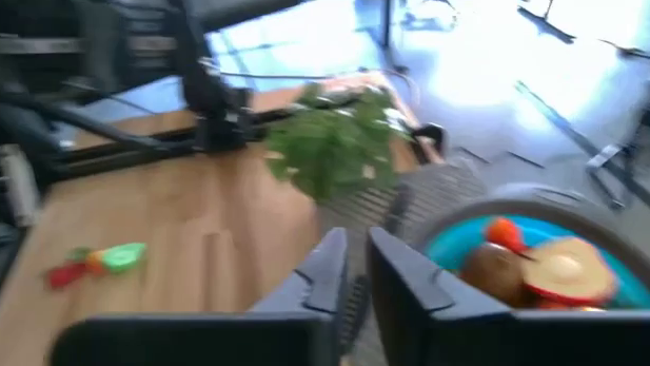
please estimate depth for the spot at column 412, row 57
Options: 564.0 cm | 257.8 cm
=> 257.8 cm
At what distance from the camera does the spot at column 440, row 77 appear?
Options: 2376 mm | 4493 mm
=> 2376 mm
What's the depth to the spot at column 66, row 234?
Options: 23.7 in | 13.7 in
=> 23.7 in
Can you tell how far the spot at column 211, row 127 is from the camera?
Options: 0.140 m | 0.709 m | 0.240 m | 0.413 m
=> 0.709 m
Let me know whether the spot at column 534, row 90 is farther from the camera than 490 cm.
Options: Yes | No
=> No
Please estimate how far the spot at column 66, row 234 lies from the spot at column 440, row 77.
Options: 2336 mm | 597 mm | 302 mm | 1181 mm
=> 2336 mm
